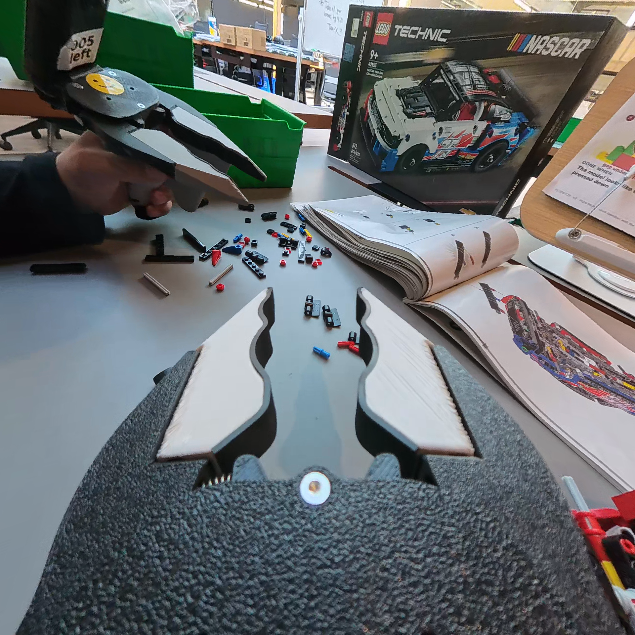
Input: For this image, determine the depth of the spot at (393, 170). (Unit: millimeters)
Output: roughly 575 mm
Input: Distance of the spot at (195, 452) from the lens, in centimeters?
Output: roughly 6.2 cm
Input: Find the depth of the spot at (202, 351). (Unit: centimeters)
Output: roughly 9.1 cm
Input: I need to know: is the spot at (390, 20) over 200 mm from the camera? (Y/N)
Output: Y
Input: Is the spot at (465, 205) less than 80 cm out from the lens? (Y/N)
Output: Y
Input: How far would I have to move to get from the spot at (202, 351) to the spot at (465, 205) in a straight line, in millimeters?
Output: roughly 535 mm
